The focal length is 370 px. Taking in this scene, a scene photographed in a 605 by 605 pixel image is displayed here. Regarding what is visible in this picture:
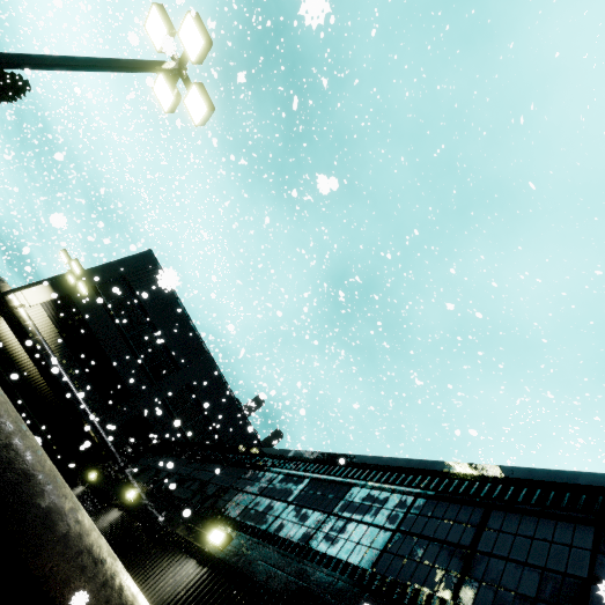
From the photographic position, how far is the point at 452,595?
12.6ft

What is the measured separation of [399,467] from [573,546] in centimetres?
276

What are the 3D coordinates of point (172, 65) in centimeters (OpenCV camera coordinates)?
(-289, -534, 906)

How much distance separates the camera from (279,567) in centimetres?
542

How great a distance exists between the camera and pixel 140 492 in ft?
38.0

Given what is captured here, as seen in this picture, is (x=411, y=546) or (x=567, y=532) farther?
(x=411, y=546)

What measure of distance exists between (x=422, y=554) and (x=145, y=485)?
10.3 metres

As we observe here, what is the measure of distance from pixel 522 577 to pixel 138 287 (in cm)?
2505

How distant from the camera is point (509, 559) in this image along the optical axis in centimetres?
390

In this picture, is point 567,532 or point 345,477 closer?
point 567,532

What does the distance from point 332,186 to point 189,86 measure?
7515 mm

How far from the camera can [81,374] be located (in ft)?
71.0

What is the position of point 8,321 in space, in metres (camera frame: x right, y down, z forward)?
(-14.42, 1.04, 19.36)

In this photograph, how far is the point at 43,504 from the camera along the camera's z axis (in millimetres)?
4287

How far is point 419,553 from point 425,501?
0.93m

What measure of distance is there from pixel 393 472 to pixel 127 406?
20.3 m

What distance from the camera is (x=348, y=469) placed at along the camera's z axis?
702 centimetres

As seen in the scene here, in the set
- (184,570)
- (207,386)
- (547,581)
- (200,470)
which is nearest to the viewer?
(547,581)

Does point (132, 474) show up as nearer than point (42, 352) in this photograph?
Yes

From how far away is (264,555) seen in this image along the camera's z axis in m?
5.85

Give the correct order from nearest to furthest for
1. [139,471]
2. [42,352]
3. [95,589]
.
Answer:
1. [95,589]
2. [139,471]
3. [42,352]

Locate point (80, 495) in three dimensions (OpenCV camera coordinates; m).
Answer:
(-8.56, 7.57, 14.52)

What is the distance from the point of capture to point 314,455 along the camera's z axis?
7.96 meters
